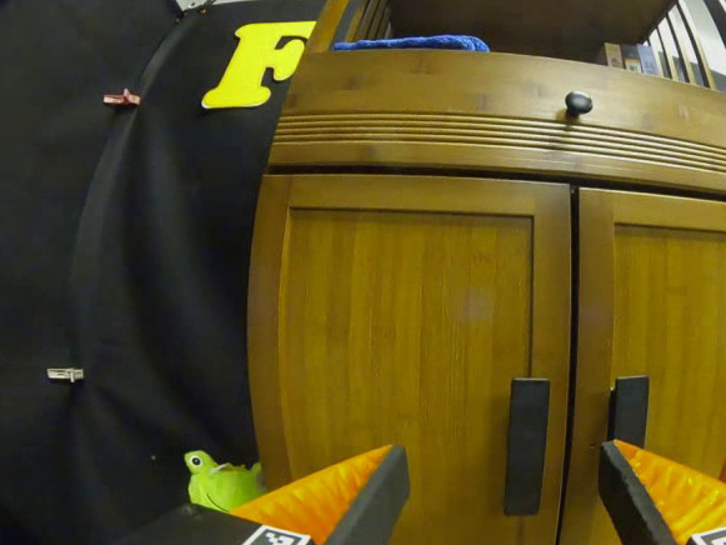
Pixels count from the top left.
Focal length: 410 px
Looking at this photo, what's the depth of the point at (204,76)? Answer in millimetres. About 874 millimetres
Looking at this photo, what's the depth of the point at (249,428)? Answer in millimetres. About 798 millimetres
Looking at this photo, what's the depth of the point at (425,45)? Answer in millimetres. About 388 millimetres
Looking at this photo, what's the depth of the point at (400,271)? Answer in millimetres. About 325 millimetres
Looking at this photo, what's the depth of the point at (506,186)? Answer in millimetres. About 312 millimetres
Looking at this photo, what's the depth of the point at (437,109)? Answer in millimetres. About 337 millimetres
